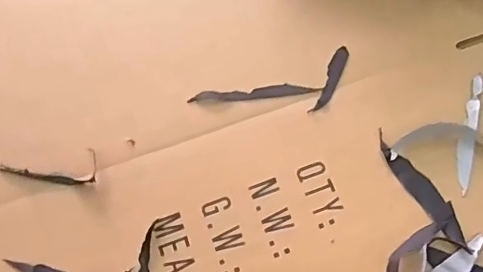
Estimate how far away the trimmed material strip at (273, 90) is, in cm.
35.3
